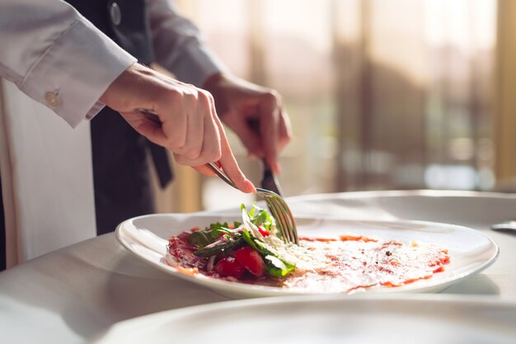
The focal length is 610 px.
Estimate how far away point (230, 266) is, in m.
0.674
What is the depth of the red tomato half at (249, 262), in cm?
67.6
